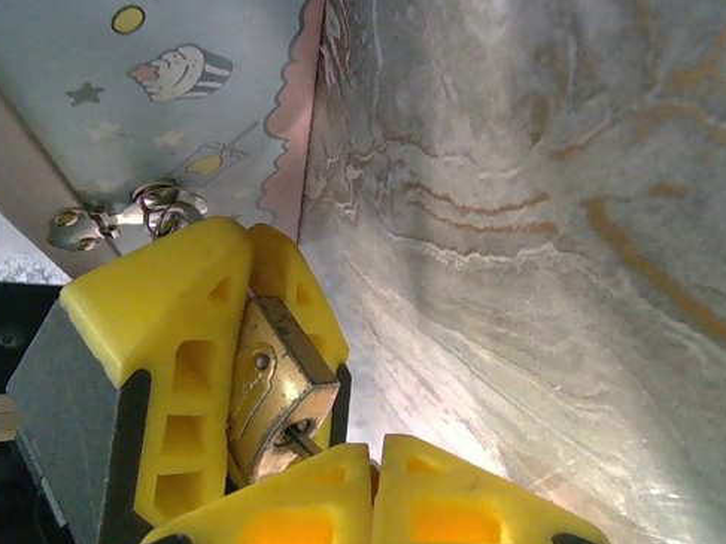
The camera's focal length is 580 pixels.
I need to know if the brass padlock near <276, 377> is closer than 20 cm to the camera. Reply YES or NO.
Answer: YES
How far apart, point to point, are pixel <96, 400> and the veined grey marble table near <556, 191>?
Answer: A straight line from pixel <96, 400> to the veined grey marble table near <556, 191> would be 8.8 cm long.
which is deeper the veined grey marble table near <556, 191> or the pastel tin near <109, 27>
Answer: Of the veined grey marble table near <556, 191> and the pastel tin near <109, 27>, the camera is farther from the pastel tin.
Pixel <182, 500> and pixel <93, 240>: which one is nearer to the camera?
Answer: From the camera's viewpoint, the closer of pixel <182, 500> and pixel <93, 240> is pixel <182, 500>.
